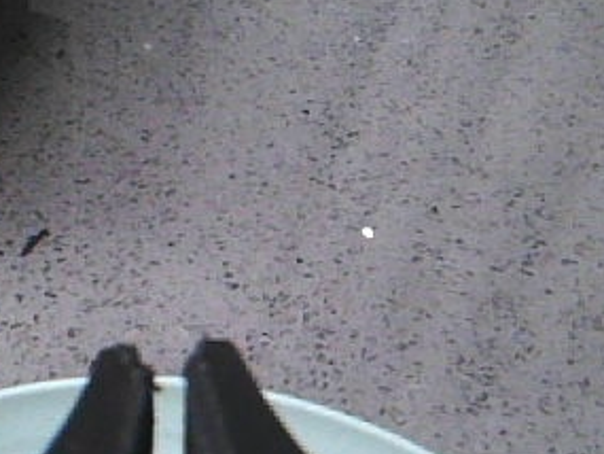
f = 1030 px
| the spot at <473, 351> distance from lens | 27.0 cm. |
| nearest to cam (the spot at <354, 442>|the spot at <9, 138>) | The spot at <354, 442>. |
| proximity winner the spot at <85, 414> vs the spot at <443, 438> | The spot at <85, 414>. |
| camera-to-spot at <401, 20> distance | 39.4 cm. |
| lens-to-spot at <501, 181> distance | 32.6 cm. |
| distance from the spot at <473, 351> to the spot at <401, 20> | 16.5 cm. |
